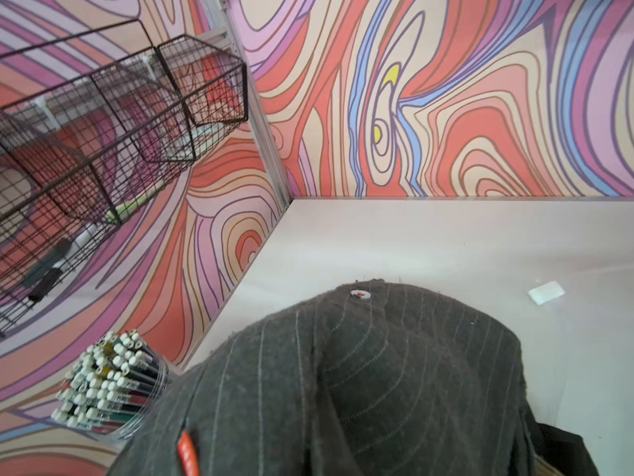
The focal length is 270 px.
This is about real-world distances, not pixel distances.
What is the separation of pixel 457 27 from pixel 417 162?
0.717ft

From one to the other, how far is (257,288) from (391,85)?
0.44 metres

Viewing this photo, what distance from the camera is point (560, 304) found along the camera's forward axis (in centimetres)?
37.8

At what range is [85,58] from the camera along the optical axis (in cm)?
31.9

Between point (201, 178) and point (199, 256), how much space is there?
0.15 meters

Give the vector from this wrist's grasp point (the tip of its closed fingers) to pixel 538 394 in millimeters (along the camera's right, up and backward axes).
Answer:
(248, -111, -217)

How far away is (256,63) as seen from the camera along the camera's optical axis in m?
0.56

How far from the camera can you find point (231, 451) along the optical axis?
6.6 centimetres

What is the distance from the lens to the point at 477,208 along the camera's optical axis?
21.22 inches

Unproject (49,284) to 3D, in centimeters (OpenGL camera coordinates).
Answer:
(-22.9, -3.7, -20.8)

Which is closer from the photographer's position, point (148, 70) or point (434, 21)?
point (148, 70)

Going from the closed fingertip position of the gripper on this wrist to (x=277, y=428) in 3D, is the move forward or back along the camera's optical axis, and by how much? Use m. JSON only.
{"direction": "back", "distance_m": 0.026}

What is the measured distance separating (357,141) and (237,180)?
11.12 inches

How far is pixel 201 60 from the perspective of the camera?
1.523ft

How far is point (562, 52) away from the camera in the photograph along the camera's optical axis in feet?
1.34

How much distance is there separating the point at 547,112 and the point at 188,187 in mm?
622

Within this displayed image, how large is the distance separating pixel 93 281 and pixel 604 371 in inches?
25.08

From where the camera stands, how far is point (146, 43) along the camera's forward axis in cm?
38.5

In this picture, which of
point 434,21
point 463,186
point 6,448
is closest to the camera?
point 6,448

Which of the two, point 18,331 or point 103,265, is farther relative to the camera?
point 103,265

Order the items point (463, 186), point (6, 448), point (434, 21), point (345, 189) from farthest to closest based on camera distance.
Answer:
point (345, 189)
point (463, 186)
point (434, 21)
point (6, 448)

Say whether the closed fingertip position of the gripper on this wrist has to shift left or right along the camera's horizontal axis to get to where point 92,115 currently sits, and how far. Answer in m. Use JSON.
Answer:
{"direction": "left", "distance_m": 0.278}

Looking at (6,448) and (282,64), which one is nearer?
(6,448)

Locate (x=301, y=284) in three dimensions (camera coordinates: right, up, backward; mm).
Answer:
(-32, -81, -502)

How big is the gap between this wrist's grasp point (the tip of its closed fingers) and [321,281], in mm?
400

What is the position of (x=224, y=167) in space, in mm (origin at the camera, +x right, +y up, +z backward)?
(-203, 143, -562)

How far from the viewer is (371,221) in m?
0.58
